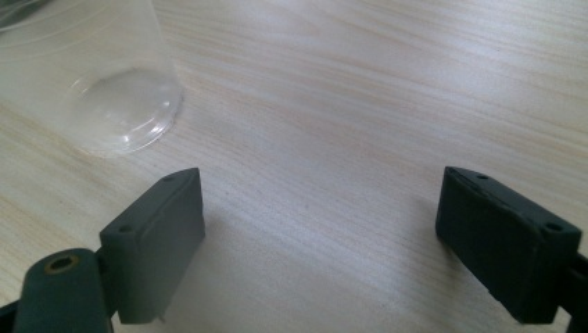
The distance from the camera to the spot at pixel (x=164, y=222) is 73 millimeters.
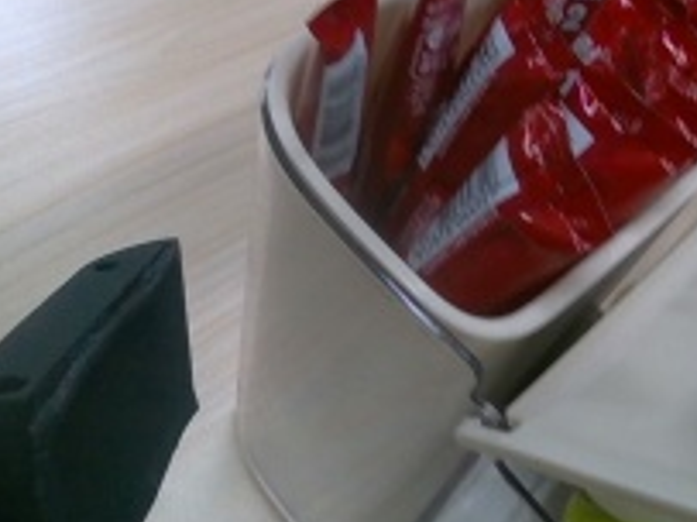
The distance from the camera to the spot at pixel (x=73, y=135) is 301 millimeters.
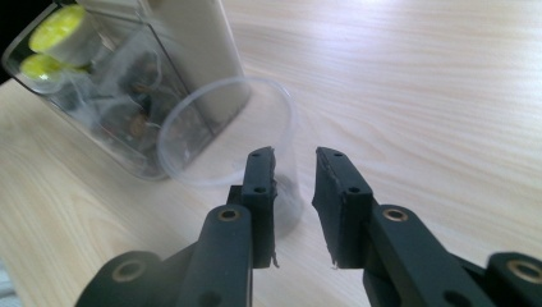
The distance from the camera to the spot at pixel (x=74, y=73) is 213 millimeters.
